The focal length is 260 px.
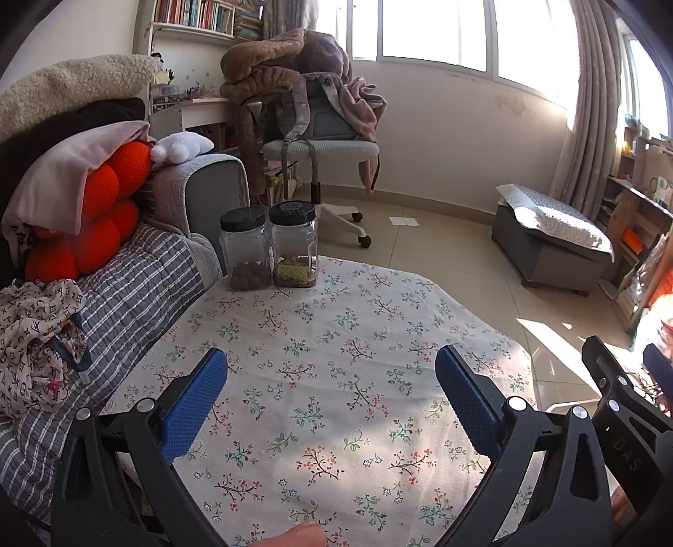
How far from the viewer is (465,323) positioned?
1.592ft

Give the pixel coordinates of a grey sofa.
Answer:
[139, 269]

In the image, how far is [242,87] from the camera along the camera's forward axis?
0.833 metres

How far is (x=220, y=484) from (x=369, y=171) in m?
1.349

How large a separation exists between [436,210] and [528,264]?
86.1 cm

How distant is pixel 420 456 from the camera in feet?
0.831

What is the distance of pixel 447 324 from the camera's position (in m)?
0.476

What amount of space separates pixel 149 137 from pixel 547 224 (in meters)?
1.431

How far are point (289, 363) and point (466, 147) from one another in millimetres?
1732

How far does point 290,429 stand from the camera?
294 millimetres

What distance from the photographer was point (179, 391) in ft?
0.245

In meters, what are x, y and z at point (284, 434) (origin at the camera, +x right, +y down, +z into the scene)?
(-0.060, 0.200, 0.288)

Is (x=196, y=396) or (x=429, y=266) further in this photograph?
(x=429, y=266)

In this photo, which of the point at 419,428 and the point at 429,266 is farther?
the point at 429,266

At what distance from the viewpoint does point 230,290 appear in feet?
1.728

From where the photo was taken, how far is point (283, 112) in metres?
1.003

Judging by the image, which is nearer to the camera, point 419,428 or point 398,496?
point 398,496

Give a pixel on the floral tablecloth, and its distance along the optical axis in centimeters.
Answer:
[336, 336], 43.3 centimeters

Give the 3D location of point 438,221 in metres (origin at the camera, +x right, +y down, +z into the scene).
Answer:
(0.697, -0.378, 1.573)
